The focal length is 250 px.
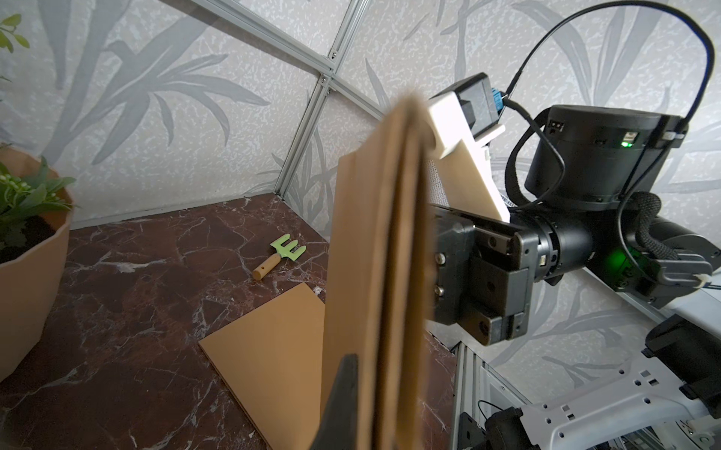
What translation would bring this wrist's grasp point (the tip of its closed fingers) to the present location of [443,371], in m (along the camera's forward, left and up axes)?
(0.515, -0.205, -0.284)

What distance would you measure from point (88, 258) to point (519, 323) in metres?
0.565

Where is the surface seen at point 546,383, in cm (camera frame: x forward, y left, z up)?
(67.1, -49.9, -40.0)

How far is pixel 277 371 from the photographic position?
40.8 cm

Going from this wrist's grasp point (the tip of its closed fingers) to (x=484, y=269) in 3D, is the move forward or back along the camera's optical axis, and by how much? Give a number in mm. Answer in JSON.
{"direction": "forward", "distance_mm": 60}

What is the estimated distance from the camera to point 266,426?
13.65 inches

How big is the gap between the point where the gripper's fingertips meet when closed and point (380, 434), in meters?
0.035

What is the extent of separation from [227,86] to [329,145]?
1.054 ft

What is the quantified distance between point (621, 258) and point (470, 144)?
153 millimetres

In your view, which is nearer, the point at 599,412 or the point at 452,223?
the point at 452,223

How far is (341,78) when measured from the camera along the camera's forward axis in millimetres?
710

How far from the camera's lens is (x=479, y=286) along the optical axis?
160 mm

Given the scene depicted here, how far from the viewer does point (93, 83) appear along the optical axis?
36.1 centimetres

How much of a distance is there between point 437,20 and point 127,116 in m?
0.667

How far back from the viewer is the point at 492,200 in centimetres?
16.0

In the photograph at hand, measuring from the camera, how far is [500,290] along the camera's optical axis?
0.146m

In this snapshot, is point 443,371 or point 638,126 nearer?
point 638,126

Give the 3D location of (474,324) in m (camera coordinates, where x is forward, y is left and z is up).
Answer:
(0.160, -0.073, -0.060)

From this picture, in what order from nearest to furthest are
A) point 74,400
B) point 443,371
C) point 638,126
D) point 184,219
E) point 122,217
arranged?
1. point 638,126
2. point 74,400
3. point 122,217
4. point 184,219
5. point 443,371

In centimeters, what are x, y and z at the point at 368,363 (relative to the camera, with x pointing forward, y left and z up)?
(7.2, -0.3, -3.7)

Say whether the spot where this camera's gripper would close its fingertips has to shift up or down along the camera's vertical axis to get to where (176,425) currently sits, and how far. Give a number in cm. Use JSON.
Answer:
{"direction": "down", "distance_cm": 17.8}

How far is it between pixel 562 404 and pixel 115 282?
0.688 m

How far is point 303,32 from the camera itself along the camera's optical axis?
0.591m

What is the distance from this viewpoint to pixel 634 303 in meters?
0.548

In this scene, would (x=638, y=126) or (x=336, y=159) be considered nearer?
(x=638, y=126)

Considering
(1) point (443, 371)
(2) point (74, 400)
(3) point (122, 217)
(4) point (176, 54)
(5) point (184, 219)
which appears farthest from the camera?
(1) point (443, 371)
